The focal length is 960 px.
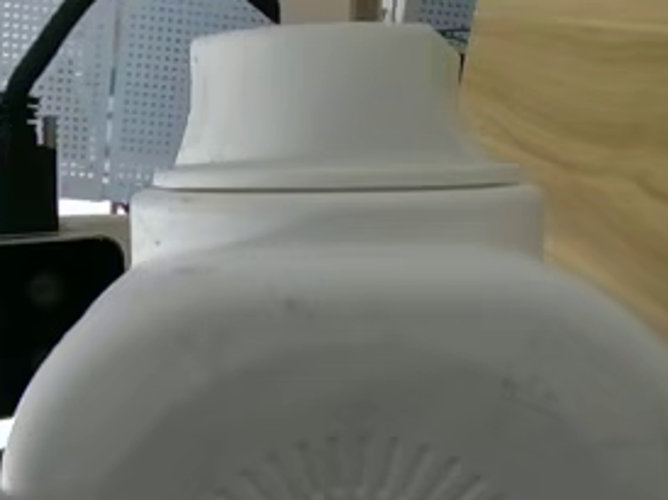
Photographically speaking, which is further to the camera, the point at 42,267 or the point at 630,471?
the point at 42,267

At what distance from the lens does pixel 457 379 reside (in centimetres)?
7.1

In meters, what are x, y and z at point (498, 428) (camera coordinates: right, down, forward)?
(0.012, 0.014, 0.072)

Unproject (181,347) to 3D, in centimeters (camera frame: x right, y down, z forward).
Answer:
(-1.1, 0.7, 7.0)

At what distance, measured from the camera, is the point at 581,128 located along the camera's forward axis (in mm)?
554

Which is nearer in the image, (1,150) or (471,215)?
(471,215)

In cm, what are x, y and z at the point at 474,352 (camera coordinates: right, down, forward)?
(1.0, 0.8, 7.1)

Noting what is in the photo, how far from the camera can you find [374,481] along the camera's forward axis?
0.073m

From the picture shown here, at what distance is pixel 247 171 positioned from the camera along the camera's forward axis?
0.259ft

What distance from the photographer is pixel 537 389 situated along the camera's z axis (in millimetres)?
72

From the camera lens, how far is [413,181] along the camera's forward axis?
0.079 m

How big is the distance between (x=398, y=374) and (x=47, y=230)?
16.4 cm

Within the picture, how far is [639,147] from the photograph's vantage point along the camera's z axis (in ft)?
1.624

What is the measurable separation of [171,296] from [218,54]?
0.075ft

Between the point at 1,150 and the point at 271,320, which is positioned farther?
the point at 1,150

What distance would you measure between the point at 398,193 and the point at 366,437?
20 millimetres

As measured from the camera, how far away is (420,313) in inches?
2.79

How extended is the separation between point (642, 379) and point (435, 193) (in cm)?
2.1

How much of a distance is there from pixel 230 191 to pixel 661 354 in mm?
37

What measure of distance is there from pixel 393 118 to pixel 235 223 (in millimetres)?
15

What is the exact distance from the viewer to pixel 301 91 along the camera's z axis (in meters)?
0.079
